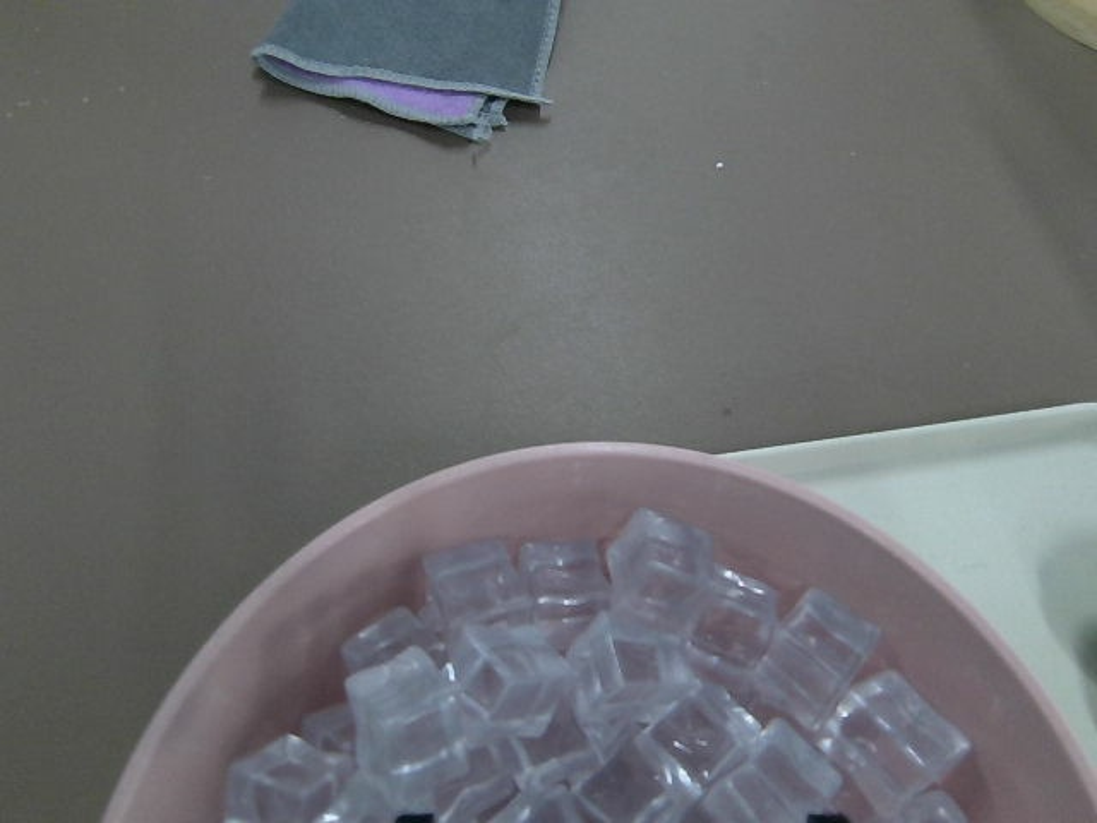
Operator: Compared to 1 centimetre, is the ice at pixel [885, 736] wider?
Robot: Yes
